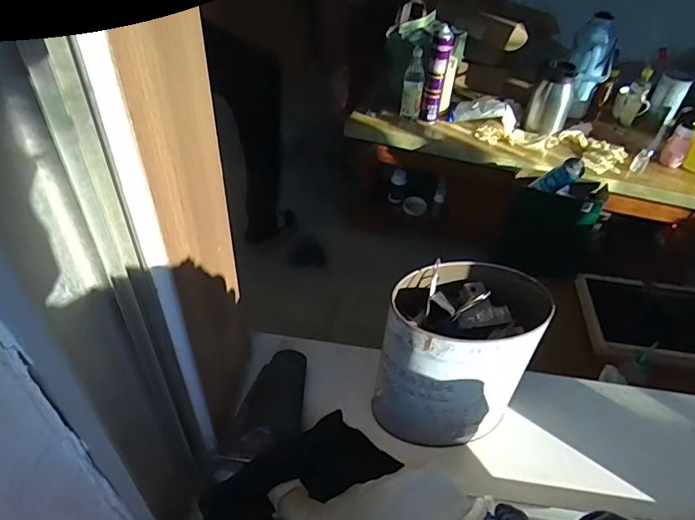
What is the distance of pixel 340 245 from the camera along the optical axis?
2048 mm

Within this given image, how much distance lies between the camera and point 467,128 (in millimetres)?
1675

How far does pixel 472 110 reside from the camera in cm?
166.9

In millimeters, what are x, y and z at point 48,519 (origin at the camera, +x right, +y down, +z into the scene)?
(-132, 115, 218)

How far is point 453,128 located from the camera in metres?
1.698

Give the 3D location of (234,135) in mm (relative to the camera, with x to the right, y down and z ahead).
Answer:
(-373, -412, 1635)

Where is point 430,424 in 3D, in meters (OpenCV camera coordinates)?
(0.066, 0.131, 0.394)

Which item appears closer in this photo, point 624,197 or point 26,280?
point 26,280

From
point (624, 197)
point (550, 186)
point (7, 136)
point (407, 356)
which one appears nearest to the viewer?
point (7, 136)

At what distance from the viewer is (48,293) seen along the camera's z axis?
0.196 metres

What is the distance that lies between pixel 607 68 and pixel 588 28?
0.490 ft

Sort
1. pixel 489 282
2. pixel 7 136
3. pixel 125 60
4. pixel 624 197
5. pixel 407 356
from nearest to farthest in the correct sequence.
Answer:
pixel 7 136 → pixel 125 60 → pixel 407 356 → pixel 489 282 → pixel 624 197

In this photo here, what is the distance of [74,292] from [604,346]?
0.792 metres

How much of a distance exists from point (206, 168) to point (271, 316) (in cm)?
150.6

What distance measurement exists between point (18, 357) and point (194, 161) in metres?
0.135

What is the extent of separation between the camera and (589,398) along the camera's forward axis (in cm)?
45.9

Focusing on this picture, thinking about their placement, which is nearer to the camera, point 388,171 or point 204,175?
point 204,175

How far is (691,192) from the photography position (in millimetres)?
1537

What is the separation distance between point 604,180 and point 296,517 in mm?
1519

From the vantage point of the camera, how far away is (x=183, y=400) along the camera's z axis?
0.327 metres

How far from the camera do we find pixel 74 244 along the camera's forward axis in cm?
20.6

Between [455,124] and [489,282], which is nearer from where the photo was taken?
[489,282]

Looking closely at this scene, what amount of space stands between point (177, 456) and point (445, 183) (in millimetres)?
1566
